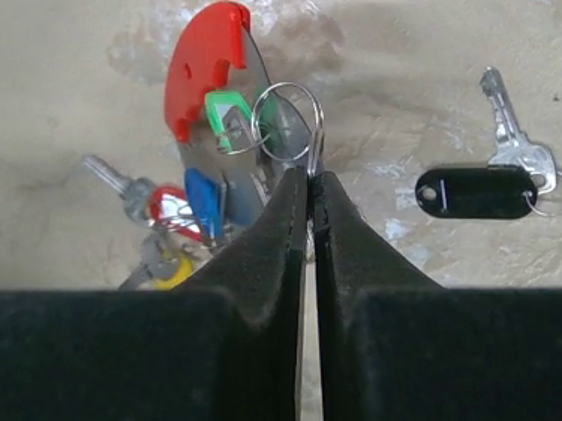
Q: Need the black tag's length. Report lengths in cm. Number only.
A: 4.9
